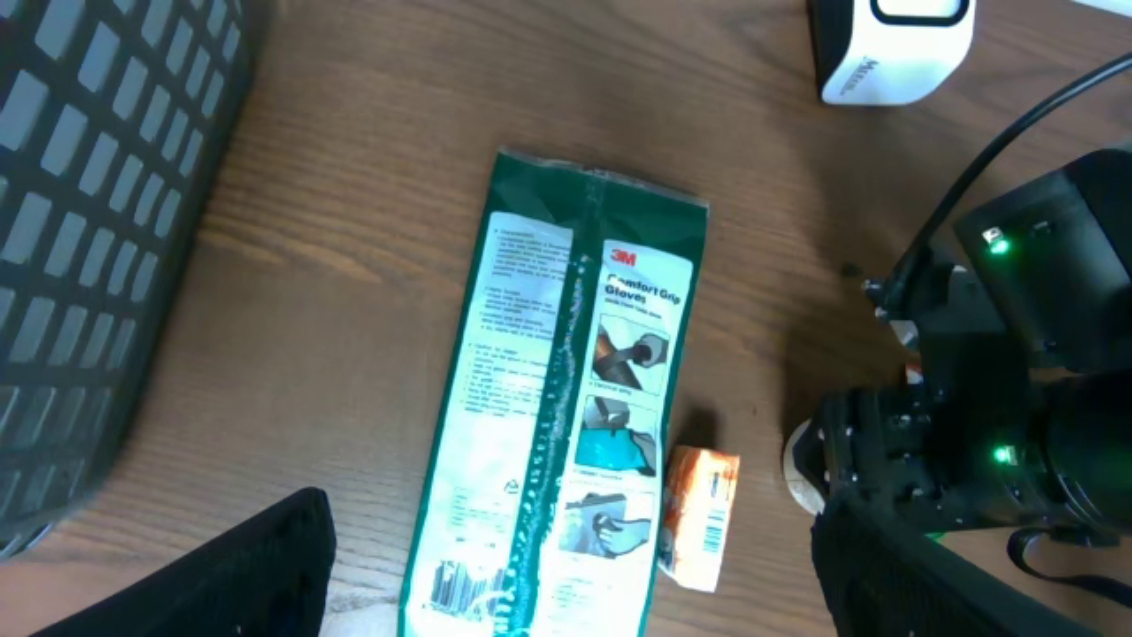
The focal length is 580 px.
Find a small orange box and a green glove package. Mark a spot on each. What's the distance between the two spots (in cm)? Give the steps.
Small orange box: at (701, 485), depth ≈ 32.1 cm
Green glove package: at (533, 554), depth ≈ 31.1 cm
Difference in the image plane ≈ 9.9 cm
Depth difference = 32.1 - 31.1 = 1.0 cm
Total distance = √(difference in the image plane² + depth difference²) = √(9.9² + 1.0²) = 10.0 cm
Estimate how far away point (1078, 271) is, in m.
0.175
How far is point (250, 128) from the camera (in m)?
0.371
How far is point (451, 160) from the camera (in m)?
0.385
